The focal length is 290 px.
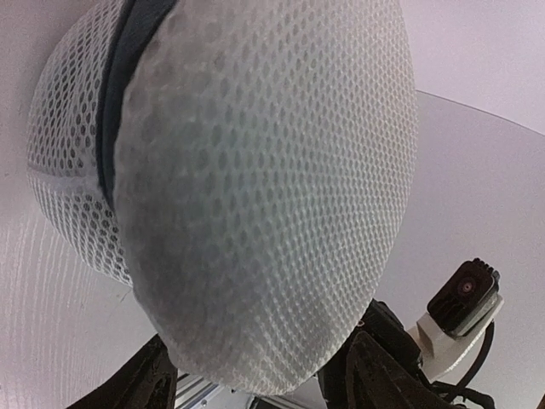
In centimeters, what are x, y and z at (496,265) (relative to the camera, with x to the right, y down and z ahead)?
(67.0, 18.9, 64.4)

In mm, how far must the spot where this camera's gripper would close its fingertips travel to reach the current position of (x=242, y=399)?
717

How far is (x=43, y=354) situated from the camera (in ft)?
0.42

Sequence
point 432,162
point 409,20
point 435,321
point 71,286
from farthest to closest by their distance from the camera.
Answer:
1. point 432,162
2. point 409,20
3. point 435,321
4. point 71,286

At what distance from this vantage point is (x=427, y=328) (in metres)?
0.17

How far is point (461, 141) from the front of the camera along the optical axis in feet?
2.42

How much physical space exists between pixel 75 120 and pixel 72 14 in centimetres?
7.9

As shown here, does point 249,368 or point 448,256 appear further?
point 448,256

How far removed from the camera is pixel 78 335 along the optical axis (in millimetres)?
155

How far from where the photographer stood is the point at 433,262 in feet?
2.33

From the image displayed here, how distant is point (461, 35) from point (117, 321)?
80.9cm

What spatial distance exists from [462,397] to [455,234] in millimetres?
668

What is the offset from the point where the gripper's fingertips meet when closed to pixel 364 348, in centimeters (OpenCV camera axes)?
(3.0, -0.8, -1.7)

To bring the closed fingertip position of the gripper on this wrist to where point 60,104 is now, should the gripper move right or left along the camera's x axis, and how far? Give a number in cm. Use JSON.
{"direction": "left", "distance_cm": 6.4}

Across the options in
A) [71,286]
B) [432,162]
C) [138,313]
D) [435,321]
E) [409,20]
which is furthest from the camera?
[432,162]

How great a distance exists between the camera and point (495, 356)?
577 mm

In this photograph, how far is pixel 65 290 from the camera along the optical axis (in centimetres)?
14.1

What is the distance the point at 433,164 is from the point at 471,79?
0.28 m

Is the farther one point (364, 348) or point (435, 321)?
point (435, 321)

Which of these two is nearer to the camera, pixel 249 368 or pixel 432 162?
pixel 249 368

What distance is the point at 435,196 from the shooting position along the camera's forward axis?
0.74 m

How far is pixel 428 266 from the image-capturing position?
2.342 feet

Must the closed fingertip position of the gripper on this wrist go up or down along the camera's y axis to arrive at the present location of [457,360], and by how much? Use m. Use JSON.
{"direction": "down", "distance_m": 0.060}

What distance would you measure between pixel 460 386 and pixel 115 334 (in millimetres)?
279

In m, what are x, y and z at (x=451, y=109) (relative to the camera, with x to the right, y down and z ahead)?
(0.588, -0.285, 0.759)

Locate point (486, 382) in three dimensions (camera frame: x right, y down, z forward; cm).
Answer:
(65.7, 54.0, 56.9)

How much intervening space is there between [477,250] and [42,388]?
93.4cm
